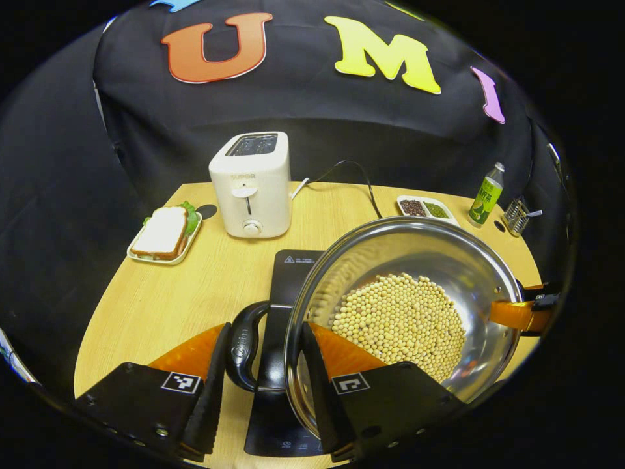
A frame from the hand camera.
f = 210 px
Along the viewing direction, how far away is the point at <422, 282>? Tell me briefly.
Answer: From where the picture was taken, the point at <422, 282> is about 0.230 meters away.
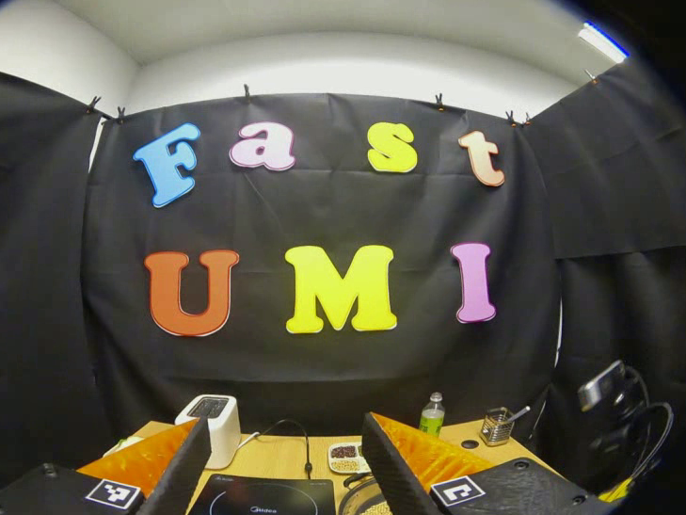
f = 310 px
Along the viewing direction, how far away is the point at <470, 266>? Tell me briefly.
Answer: From where the picture was taken, the point at <470, 266> is about 1.005 meters away.
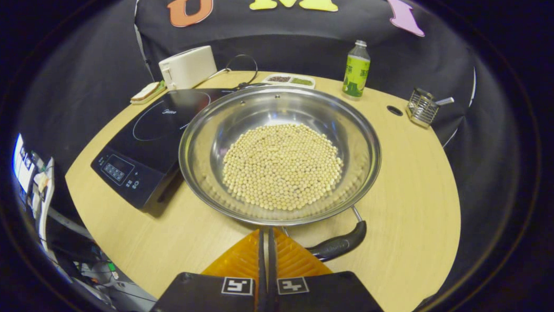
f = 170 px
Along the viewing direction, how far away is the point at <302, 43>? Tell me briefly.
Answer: From where the picture was taken, the point at <302, 43> is about 0.550 meters away.
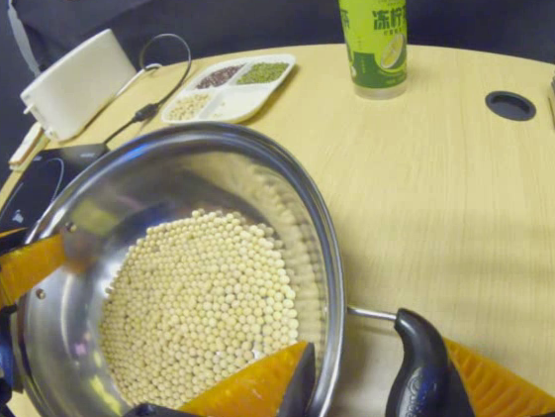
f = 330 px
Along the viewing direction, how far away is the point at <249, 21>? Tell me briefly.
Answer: From where the picture was taken, the point at <249, 21> is about 0.531 meters away.
